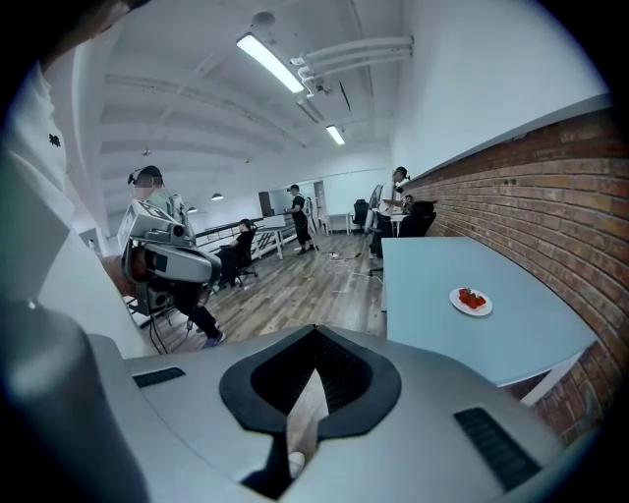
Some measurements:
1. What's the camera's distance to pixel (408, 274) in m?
roughly 0.61 meters
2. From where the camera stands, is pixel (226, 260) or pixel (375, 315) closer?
pixel (375, 315)
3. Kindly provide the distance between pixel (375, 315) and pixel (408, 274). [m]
roughly 0.95 meters
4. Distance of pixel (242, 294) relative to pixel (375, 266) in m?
roughly 2.22 meters
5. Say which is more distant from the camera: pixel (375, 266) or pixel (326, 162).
pixel (326, 162)
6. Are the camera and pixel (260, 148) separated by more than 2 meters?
yes
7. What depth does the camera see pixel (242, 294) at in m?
roughly 2.14 meters
